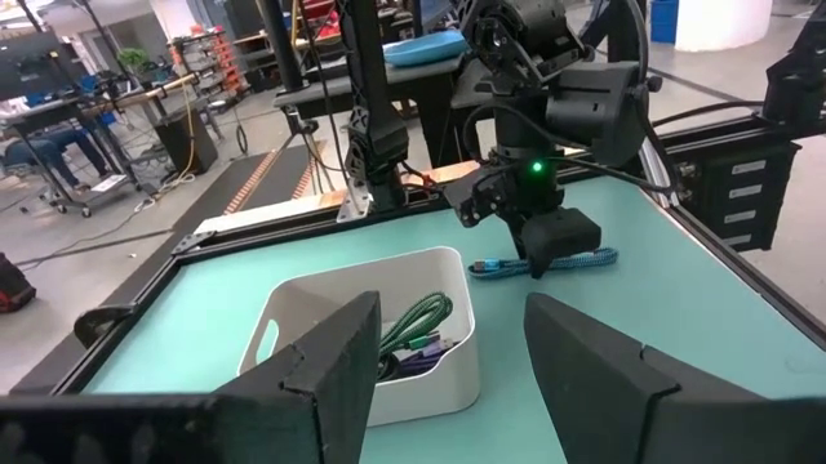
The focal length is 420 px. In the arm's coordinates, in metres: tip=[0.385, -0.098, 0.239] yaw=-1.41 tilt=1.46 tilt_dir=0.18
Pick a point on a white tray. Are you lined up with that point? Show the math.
White tray: at (405, 276)
Where the gripper would land if it went straight down: below the picture
Gap right in the picture ≈ -0.057 m
Gap up in the picture ≈ 0.311 m
Picture right, in the arm's axes = (cos(yaw), sin(yaw)) = (cos(-1.41), sin(-1.41)) = (0.160, -0.987)
Picture up, in the arm's axes = (-sin(yaw), cos(yaw)) = (0.987, 0.160)
Move = gap right * picture right + gap up * picture up = -0.057 * (0.160, -0.987) + 0.311 * (0.987, 0.160) = (0.298, 0.106) m
New position = tip + move = (0.385, -0.098) + (0.298, 0.106) = (0.683, 0.008) m
Length of the move = sqrt(0.298^2 + 0.106^2) = 0.316 m
Lined up (within 0.02 m)? 0.316 >= 0.02, so no
